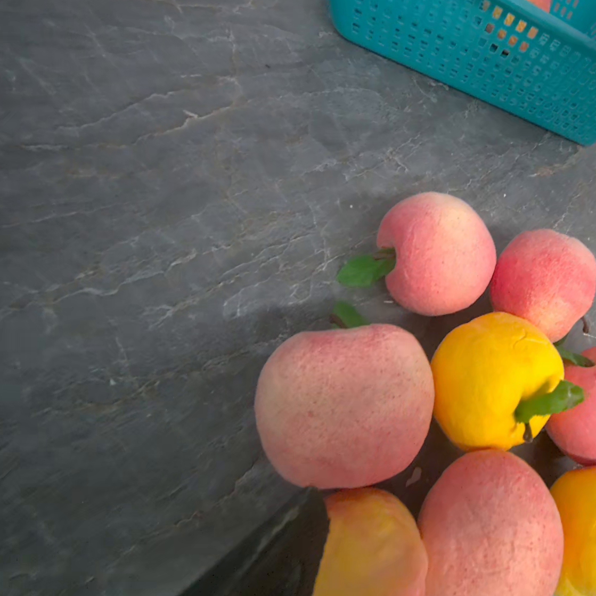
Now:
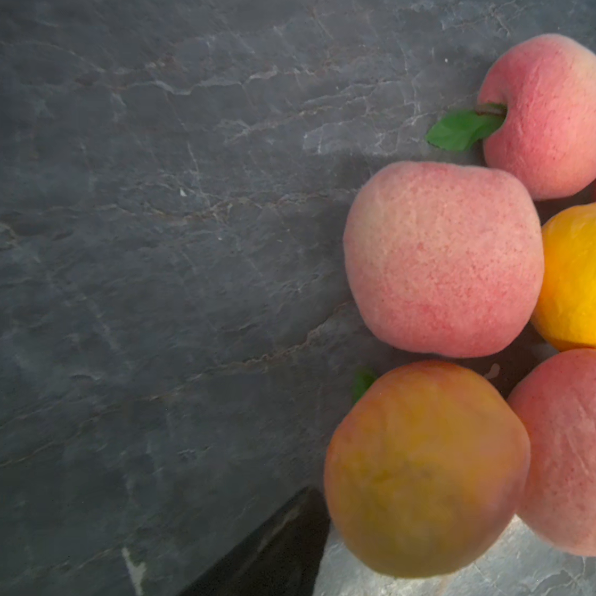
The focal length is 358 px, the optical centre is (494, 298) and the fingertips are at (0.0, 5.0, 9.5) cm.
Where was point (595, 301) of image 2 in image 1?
[477, 412]
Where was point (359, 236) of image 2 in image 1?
[263, 409]
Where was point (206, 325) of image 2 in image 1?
[139, 498]
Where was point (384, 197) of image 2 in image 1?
[279, 376]
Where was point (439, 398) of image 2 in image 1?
[341, 533]
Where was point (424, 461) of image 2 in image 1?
out of view
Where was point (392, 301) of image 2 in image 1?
[294, 459]
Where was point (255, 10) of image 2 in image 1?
[174, 205]
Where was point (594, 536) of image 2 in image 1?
out of view
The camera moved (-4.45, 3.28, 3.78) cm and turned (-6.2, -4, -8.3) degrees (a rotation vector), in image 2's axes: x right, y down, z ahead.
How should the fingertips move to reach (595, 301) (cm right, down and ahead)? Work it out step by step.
Same point in image 1: (477, 412)
Lens distortion: small
Corrected for the turn = (477, 412) rotated by (6.2, 4, 8.3) degrees = (489, 369)
Shift in x = 489 - 595 = -106 px
Pixels from centre = 489 - 494 = -5 px
Depth = (focal length * move right - pixels from centre * move ahead) / shift = (358 * (-4.45) - (-5) * 3.78) / (-106) = (-1593.1 - (-18.9)) / (-106) = -1574.2 / (-106) = 14.9 cm
Right of the camera = (x - centre x) * depth / focal length = (595 - 494) * 14.9 / 358 = 4.2 cm
Down from the camera = (y - centre y) * depth / focal length = (301 - 298) * 14.9 / 358 = 0.1 cm
Offset = (right, down, depth) - fingertips = (4.2, 0.1, 14.9) - (0.0, 5.0, 9.5) = (4.2, -4.9, 5.4) cm
Would the fingertips close on that exact spot? no
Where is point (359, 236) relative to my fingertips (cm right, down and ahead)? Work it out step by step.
Same point in image 1: (263, 409)
Lens distortion: small, but non-square pixels can throw off triangulation
Depth ≈ 12.2 cm
Right of the camera = (x - centre x) * depth / focal length = (359 - 494) * 12.2 / 358 = -4.6 cm
Down from the camera = (y - centre y) * depth / focal length = (236 - 298) * 12.2 / 358 = -2.1 cm
Offset = (right, down, depth) - fingertips = (-4.6, -2.1, 12.2) - (0.0, 5.0, 9.5) = (-4.6, -7.1, 2.7) cm
Would the fingertips close on that exact spot? no
